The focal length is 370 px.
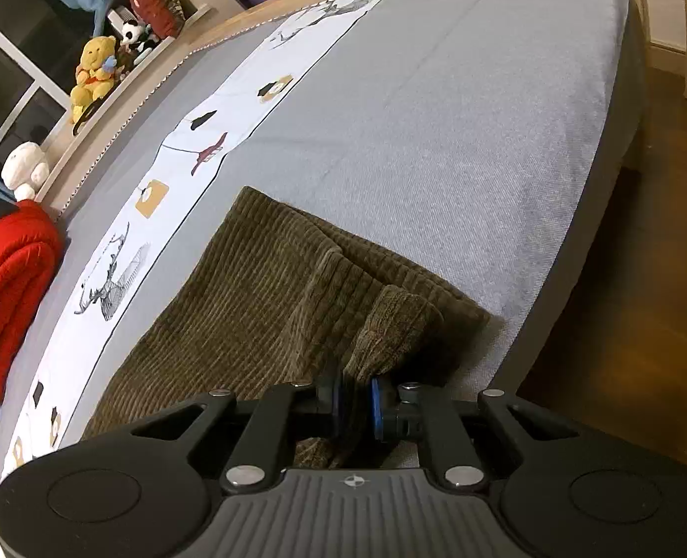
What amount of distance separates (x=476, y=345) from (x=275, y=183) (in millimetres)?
217

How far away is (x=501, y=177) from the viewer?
18.4 centimetres

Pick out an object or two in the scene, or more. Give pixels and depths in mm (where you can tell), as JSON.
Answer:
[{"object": "red garment", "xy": [7, 285]}, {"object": "pants", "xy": [259, 295]}, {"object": "white printed strip", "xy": [221, 112], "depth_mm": 473}]

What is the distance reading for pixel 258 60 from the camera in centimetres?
52.5

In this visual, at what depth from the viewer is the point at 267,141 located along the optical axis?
342 millimetres

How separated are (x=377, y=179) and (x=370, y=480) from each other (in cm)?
20.3

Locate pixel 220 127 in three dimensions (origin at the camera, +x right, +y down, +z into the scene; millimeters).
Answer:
(-167, -202, 444)

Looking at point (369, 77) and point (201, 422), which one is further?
point (369, 77)

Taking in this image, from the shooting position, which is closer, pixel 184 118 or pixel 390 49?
pixel 390 49

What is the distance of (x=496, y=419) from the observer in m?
0.071

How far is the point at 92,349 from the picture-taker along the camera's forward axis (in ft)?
1.205

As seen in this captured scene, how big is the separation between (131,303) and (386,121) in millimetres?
307

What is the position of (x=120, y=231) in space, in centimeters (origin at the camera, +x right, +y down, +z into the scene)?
(-33.8, -7.2, 48.3)

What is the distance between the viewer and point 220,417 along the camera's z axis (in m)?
0.077

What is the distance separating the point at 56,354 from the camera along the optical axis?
1.512 ft

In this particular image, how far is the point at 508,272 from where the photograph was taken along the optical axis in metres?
0.159

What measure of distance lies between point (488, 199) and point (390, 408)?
136 mm

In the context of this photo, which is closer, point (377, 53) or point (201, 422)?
point (201, 422)
